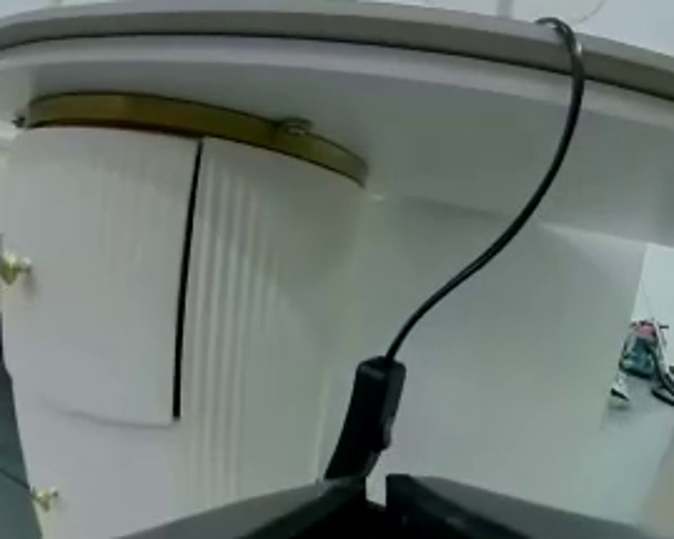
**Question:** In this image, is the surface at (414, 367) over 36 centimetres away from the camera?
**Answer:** Yes.

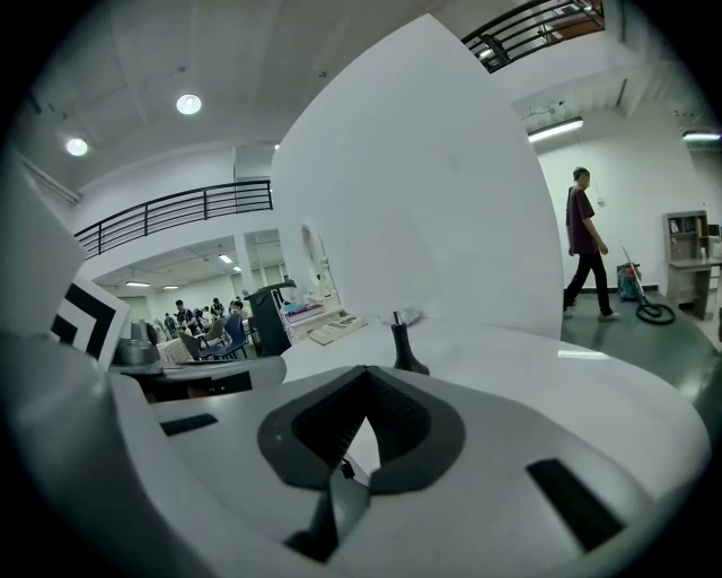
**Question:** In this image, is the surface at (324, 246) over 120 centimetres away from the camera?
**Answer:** Yes.

